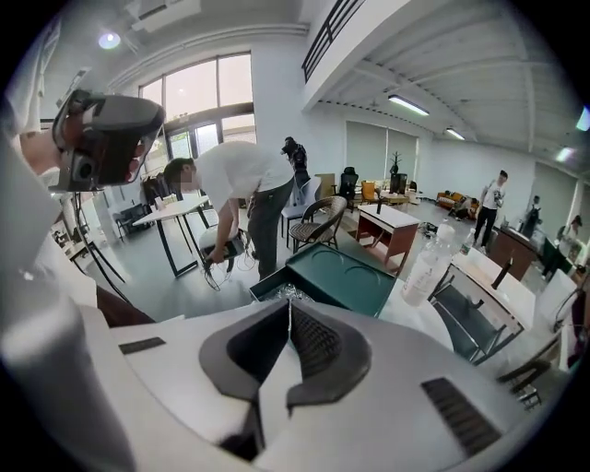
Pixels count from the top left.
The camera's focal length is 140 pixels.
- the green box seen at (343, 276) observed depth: 31 centimetres
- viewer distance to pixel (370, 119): 328 centimetres
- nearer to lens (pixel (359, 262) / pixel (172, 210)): pixel (359, 262)
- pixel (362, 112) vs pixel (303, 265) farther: pixel (362, 112)
